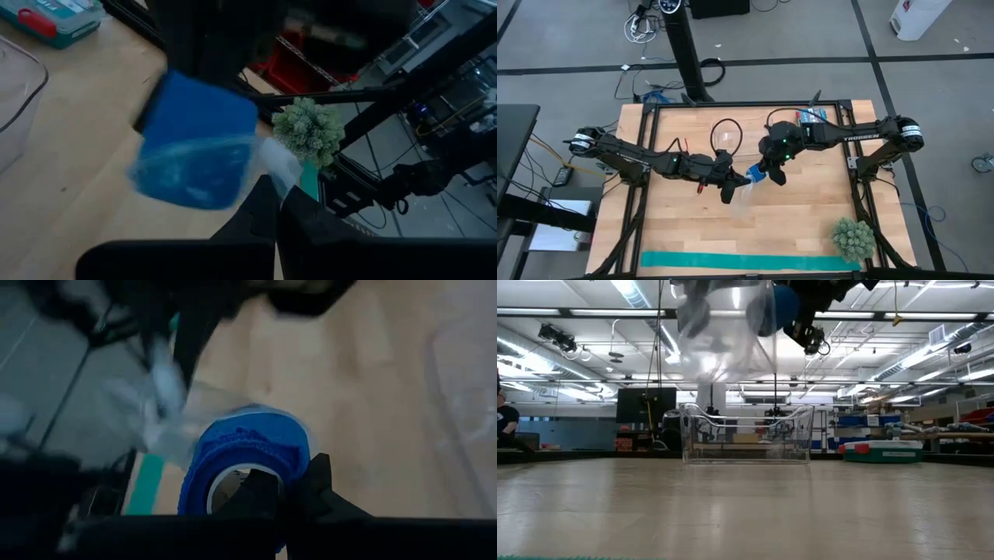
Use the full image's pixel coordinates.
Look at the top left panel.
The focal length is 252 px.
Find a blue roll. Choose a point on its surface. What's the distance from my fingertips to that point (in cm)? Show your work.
Where the fingertips would meet: at (273, 186), depth ≈ 11.0 cm
Blue roll: at (196, 140), depth ≈ 11.4 cm
Ahead = object depth - fingertip depth = 11.4 - 11.0 = 0.4 cm
Right of the fingertips ≈ -3.5 cm
Down from the fingertips ≈ -2.0 cm
Distance = √(ahead² + right² + down²) = √(0.4² + (-3.5)² + (-2.0)²) = 4.1 cm
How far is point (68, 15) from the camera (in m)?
0.363
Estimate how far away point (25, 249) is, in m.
0.229
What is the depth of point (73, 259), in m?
0.244
